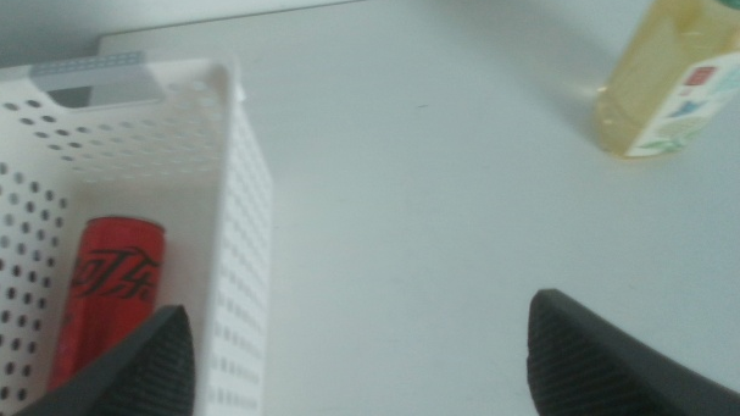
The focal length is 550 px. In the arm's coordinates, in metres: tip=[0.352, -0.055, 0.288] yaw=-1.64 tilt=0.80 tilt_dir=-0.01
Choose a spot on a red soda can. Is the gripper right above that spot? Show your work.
Red soda can: at (105, 295)
Where the gripper would land: (391, 413)
Gap right in the picture ≈ -0.175 m
Gap up in the picture ≈ 0.071 m
Picture right, in the arm's axes = (cos(yaw), sin(yaw)) = (cos(-1.64), sin(-1.64)) = (-0.069, -0.998)
Picture up, in the arm's axes = (-sin(yaw), cos(yaw)) = (0.998, -0.069)
Move = gap right * picture right + gap up * picture up = -0.175 * (-0.069, -0.998) + 0.071 * (0.998, -0.069) = (0.083, 0.170) m
Goal = tip + move = (0.352, -0.055) + (0.083, 0.170) = (0.435, 0.115) m
Distance to move = sqrt(0.083^2 + 0.170^2) = 0.189 m
Lined up (within 0.02 m)? 0.189 >= 0.02, so no
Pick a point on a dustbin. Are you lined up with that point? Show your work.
Dustbin: at (239, 221)
Where the gripper would land: (391, 413)
Gap right in the picture ≈ -0.079 m
Gap up in the picture ≈ 0.097 m
Picture right, in the arm's axes = (cos(yaw), sin(yaw)) = (cos(-1.64), sin(-1.64)) = (-0.069, -0.998)
Picture up, in the arm's axes = (-sin(yaw), cos(yaw)) = (0.998, -0.069)
Move = gap right * picture right + gap up * picture up = -0.079 * (-0.069, -0.998) + 0.097 * (0.998, -0.069) = (0.102, 0.072) m
Goal = tip + move = (0.352, -0.055) + (0.102, 0.072) = (0.454, 0.017) m
Distance to move = sqrt(0.102^2 + 0.072^2) = 0.125 m
Lined up (within 0.02 m)? 0.125 >= 0.02, so no
